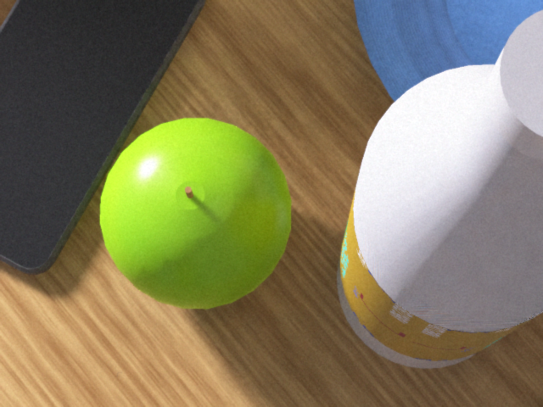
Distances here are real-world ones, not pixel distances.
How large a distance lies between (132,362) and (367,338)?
3.99 inches

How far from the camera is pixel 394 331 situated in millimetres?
472

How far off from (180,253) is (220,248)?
0.050ft

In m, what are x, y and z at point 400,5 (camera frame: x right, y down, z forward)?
(0.057, -0.087, 0.581)

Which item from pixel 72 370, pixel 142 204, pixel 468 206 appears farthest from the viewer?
pixel 72 370

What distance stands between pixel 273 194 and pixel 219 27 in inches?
4.28

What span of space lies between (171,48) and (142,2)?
25 mm

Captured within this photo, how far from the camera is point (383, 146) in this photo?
1.242ft

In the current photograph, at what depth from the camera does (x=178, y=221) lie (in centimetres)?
50.3

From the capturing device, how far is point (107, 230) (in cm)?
52.3

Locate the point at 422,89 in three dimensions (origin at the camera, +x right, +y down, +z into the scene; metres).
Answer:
(0.044, -0.033, 0.384)

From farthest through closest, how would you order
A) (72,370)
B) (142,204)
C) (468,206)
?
(72,370) → (142,204) → (468,206)

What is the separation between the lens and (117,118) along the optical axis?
0.576 metres

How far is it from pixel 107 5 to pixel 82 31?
16 millimetres

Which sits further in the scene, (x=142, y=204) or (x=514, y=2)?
(x=514, y=2)

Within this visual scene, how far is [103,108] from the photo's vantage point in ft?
1.894

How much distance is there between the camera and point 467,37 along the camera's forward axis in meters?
0.586

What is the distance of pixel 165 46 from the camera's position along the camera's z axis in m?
0.583

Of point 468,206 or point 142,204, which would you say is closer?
point 468,206

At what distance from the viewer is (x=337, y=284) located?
0.569 meters

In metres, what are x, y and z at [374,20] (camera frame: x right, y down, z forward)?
(0.045, -0.079, 0.575)

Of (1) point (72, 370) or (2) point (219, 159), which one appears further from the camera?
(1) point (72, 370)

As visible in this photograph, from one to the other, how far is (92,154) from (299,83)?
9.6cm
